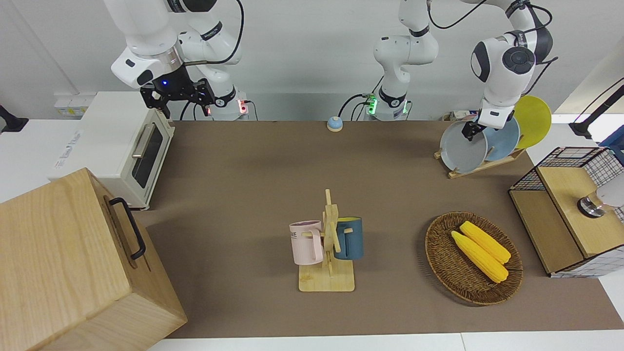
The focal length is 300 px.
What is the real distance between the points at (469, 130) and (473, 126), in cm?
2.0
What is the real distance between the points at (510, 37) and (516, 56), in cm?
9.8
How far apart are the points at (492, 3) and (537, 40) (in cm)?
18.0
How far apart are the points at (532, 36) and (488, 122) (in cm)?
22.6
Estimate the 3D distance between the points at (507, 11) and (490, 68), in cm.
20.3
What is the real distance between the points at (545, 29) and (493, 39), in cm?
11.6
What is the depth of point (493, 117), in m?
0.818
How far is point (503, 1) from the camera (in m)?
0.809
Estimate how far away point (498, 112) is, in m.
0.815
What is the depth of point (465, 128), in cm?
95.1
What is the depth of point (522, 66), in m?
0.698
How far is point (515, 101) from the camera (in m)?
0.794
